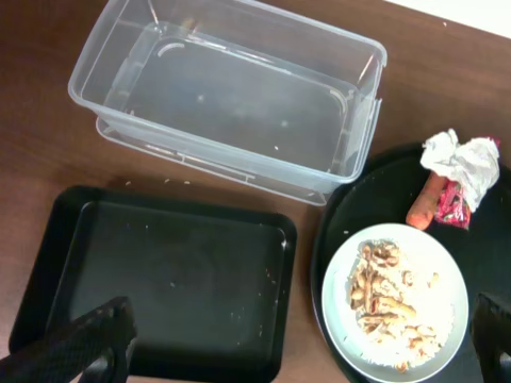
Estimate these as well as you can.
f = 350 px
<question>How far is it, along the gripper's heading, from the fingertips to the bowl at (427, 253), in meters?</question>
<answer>~0.299 meters</answer>
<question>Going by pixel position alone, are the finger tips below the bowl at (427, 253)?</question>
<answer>Yes</answer>
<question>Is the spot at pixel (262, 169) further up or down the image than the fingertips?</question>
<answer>Up</answer>
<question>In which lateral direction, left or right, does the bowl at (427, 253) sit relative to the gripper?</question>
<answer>Right</answer>
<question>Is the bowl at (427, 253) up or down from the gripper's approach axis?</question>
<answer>Down</answer>
